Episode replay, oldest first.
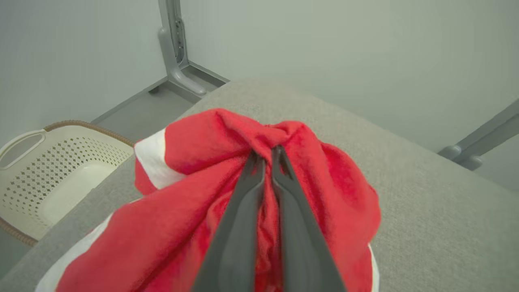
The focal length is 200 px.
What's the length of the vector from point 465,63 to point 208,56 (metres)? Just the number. 0.752
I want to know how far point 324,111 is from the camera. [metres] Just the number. 0.313
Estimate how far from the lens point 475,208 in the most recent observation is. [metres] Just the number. 0.232
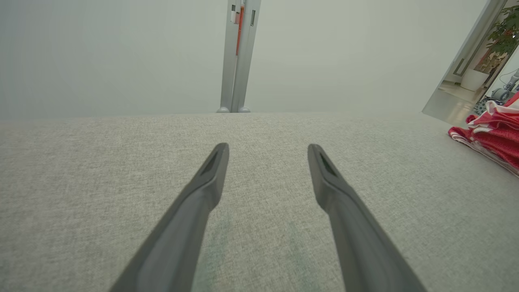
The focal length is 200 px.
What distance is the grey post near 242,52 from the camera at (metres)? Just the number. 0.529
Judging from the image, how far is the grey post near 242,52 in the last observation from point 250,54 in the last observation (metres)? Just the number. 0.023
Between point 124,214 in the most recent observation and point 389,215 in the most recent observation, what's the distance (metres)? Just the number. 0.196
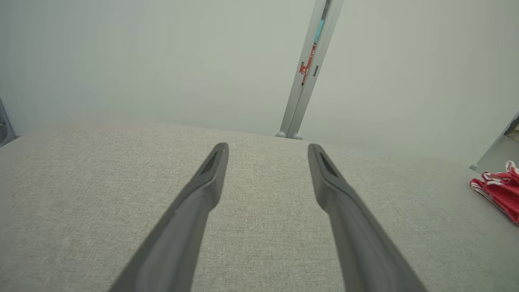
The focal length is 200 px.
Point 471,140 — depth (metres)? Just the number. 0.867
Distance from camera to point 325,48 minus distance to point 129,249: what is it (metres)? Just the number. 0.437
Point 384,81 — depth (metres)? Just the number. 0.691
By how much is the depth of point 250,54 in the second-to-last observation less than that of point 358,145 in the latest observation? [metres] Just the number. 0.292
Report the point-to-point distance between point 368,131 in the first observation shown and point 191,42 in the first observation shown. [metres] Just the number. 0.724
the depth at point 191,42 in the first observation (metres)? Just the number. 0.756
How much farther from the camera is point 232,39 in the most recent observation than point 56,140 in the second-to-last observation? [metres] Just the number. 0.410
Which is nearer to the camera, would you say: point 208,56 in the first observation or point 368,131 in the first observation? point 368,131 in the first observation
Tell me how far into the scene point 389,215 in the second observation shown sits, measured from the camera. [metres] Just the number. 0.160
